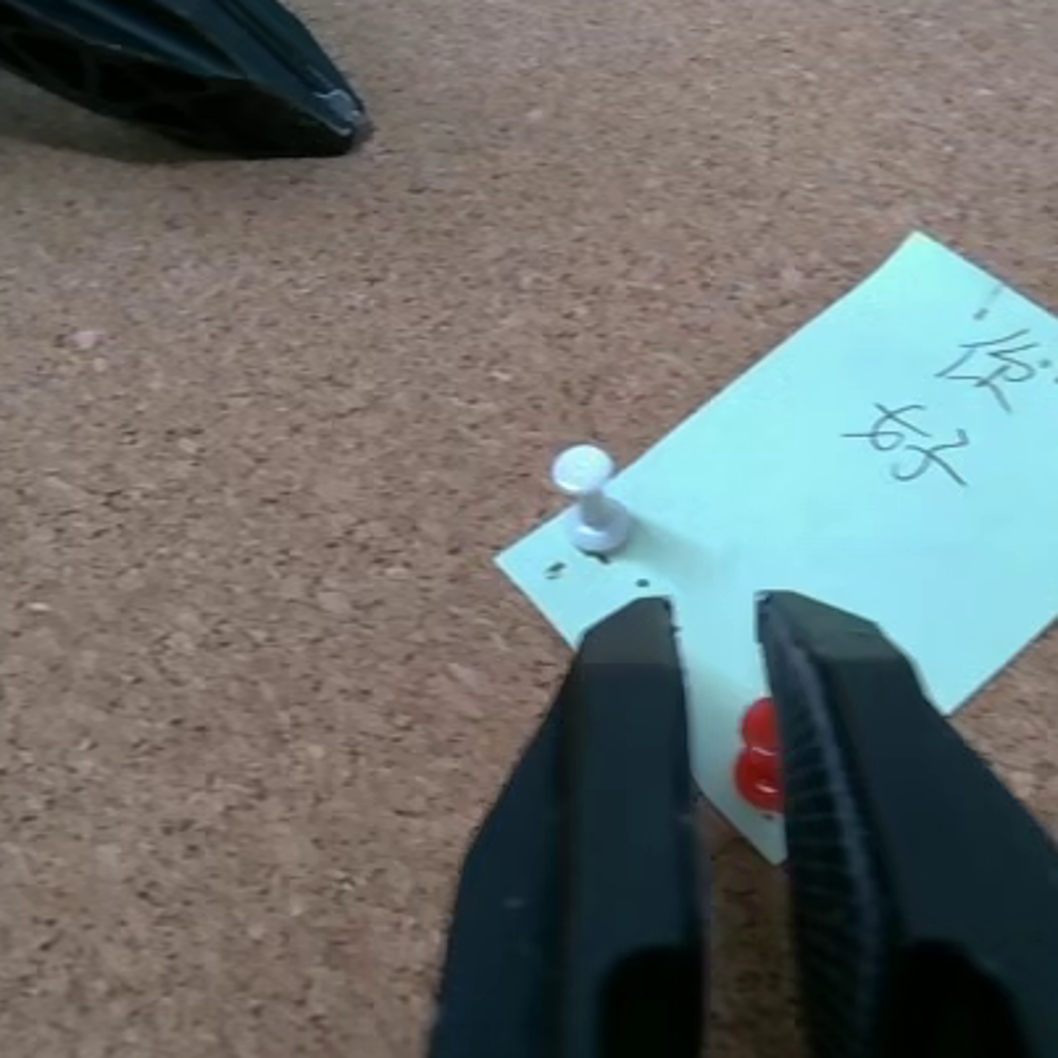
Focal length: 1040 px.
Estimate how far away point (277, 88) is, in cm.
16.8
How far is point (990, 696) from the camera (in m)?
0.12
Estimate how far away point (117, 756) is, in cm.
11.7
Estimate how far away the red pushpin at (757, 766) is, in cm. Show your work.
Real span ≈ 1.1 cm
Endpoints: (753, 704), (760, 809)
Span in the image = √((760 − 753)² + (809 − 704)²) = 105 px
Depth = focal length × real span ÷ span in the image = 1040 × 1.1 ÷ 105 = 10.9 cm
